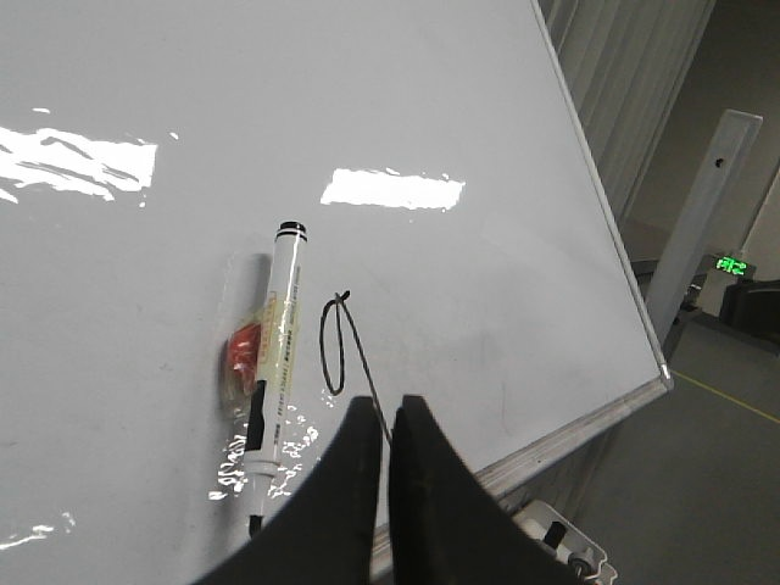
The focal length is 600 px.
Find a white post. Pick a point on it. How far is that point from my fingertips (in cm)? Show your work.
Where the fingertips would meet: at (388, 439), depth ≈ 11.6 cm
White post: at (701, 219), depth ≈ 67.5 cm
Ahead = object depth - fingertip depth = 67.5 - 11.6 = 55.9 cm
Right of the fingertips ≈ 34.6 cm
Down from the fingertips ≈ -8.7 cm
Distance = sqrt(ahead^2 + right^2 + down^2) = sqrt(55.9^2 + 34.6^2 + (-8.7)^2) = 66.3 cm
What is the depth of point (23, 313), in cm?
21.0
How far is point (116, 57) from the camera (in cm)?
26.9
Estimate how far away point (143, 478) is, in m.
0.224
